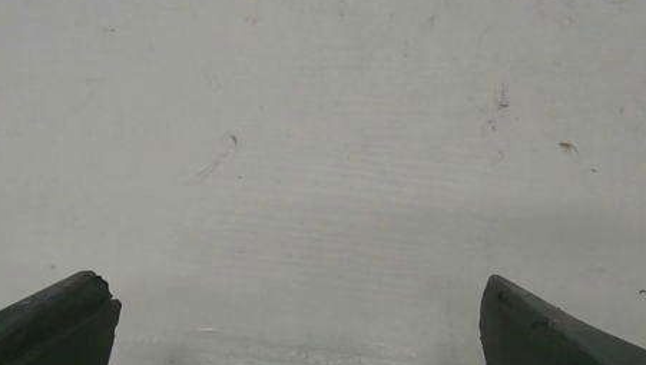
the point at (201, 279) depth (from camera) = 0.20 m
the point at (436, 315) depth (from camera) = 0.19 m
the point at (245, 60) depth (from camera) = 0.24 m
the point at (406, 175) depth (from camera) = 0.21 m
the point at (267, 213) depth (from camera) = 0.21 m
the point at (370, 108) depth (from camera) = 0.23 m
